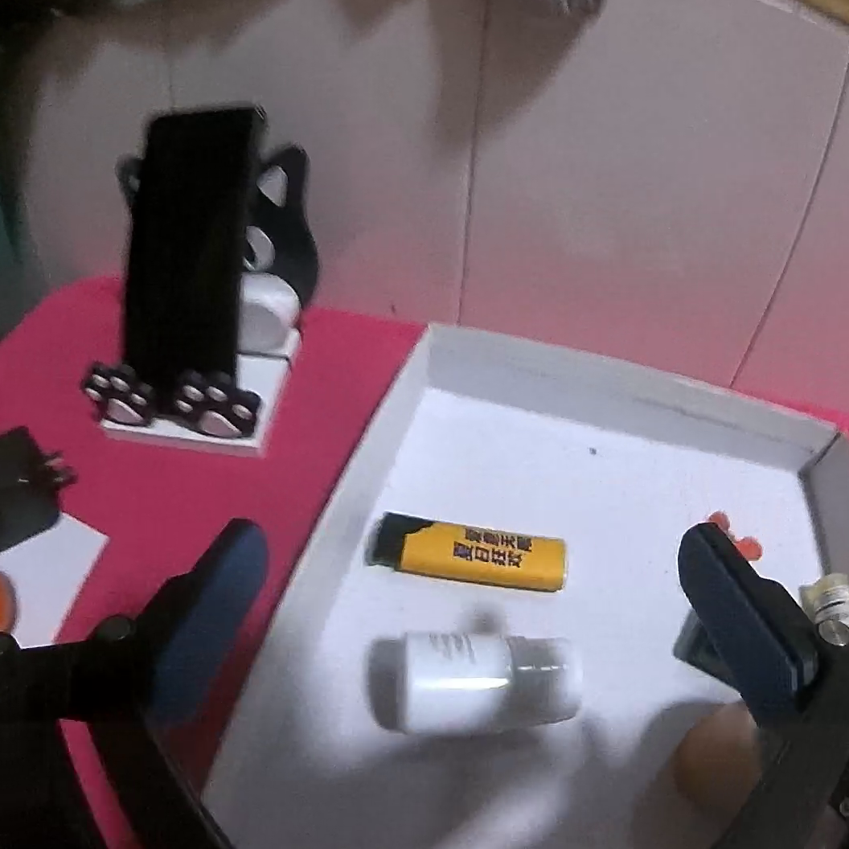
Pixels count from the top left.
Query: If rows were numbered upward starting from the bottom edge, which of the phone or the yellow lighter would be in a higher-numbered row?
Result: the phone
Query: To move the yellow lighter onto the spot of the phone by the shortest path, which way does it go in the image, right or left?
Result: left
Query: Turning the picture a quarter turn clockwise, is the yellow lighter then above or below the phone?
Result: below
